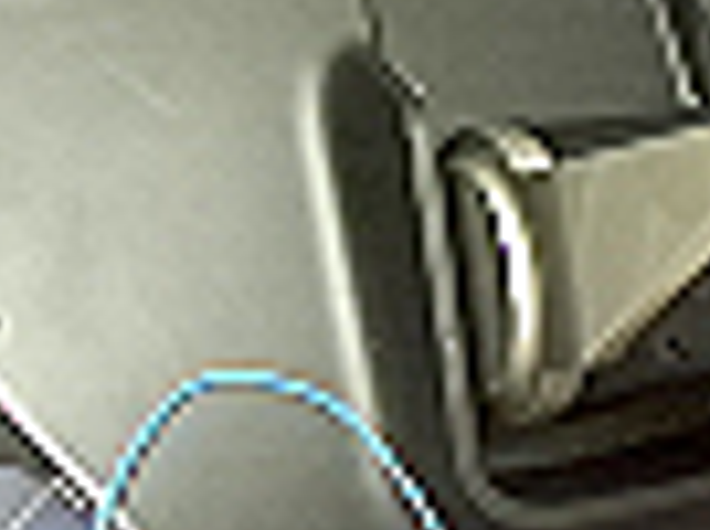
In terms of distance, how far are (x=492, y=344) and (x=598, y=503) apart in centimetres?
9.3

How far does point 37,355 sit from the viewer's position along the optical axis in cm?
37.8

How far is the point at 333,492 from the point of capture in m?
0.40

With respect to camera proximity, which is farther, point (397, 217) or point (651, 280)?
point (397, 217)

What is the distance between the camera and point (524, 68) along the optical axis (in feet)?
1.63

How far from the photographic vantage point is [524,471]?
0.44 m

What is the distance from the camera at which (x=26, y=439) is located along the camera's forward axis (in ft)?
1.32

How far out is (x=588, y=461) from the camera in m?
0.45

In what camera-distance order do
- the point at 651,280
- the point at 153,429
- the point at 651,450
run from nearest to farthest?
the point at 651,280 < the point at 153,429 < the point at 651,450

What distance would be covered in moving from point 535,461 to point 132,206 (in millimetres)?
222

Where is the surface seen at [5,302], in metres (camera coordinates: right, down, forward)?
(-0.134, 0.015, 0.379)

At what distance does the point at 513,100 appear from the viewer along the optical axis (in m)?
0.49

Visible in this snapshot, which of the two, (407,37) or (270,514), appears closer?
(270,514)

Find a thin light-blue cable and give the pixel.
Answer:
(397, 492)

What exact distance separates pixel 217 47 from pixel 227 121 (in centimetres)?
3.4

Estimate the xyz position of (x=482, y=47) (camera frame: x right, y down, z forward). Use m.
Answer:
(0.066, -0.112, 0.492)

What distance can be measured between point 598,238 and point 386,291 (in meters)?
0.11

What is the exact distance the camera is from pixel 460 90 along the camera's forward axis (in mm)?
484
